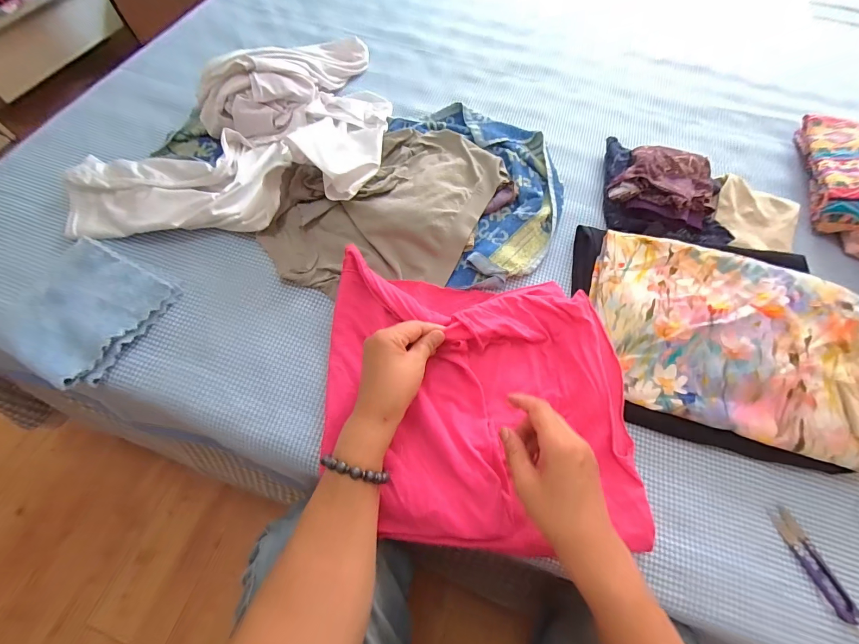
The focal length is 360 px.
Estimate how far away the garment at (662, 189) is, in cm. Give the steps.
Opposite edges: (604, 215), (733, 237)
Actual size ≈ 19.1 cm
Size in the image = √((733 - 604)² + (237 - 215)²) = 131 px
Depth = focal length × actual size / size in the image = 360 × 19.1 / 131 = 52.5 cm
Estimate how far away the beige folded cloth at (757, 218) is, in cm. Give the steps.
Opposite edges: (715, 206), (798, 220)
Actual size ≈ 12.2 cm
Size in the image = √((798 - 715)² + (220 - 206)²) = 84 px
Depth = focal length × actual size / size in the image = 360 × 12.2 / 84 = 52.3 cm
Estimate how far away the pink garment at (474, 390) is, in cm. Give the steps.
Opposite edges: (321, 440), (633, 442)
Actual size ≈ 33.8 cm
Size in the image = √((633 - 321)² + (442 - 440)²) = 312 px
Depth = focal length × actual size / size in the image = 360 × 33.8 / 312 = 39.0 cm
